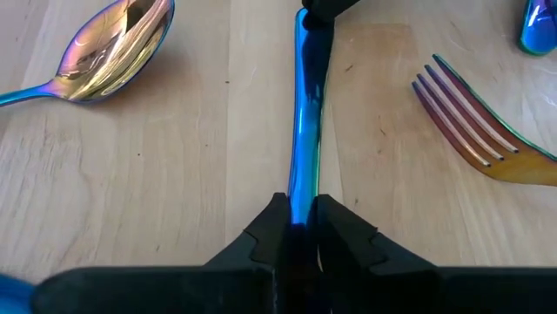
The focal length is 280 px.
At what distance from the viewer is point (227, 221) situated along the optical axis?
4.23 inches

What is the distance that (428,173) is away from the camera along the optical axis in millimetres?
117

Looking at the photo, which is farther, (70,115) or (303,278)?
(70,115)

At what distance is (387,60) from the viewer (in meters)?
0.135

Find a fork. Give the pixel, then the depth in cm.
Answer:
[474,131], 10.9 cm

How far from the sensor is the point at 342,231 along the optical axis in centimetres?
7.5

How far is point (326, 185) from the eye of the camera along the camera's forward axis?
11.4 cm

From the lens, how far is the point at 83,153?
11.4cm

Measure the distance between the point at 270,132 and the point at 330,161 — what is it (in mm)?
28

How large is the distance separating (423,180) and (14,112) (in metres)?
0.175

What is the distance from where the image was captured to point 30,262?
0.100 metres

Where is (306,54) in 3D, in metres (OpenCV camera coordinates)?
(0.012, -0.050, 0.133)

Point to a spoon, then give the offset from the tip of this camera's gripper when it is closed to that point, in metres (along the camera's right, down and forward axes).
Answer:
(114, 48), offset (-0.078, -0.064, 0.004)

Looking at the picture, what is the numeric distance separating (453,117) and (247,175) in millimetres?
88

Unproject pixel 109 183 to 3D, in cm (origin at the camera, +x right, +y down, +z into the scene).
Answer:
(-6.8, 1.0, 11.1)

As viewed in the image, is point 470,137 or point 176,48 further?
point 176,48

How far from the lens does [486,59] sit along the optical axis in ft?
0.452
